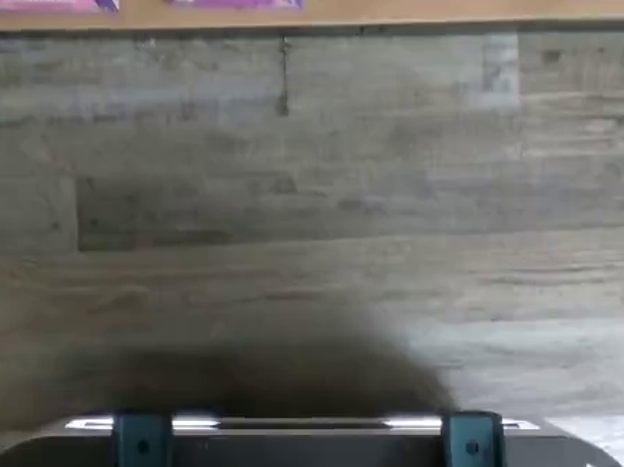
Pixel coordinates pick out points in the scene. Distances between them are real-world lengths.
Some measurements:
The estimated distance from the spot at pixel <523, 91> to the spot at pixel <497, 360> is 30.4cm.
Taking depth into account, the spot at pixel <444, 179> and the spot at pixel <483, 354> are 20.1cm apart.
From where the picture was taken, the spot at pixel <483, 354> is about 95.0cm away.
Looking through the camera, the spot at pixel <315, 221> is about 95.0cm away.
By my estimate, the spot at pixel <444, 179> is 96.3cm from the camera.
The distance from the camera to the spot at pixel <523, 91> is 97.7cm.
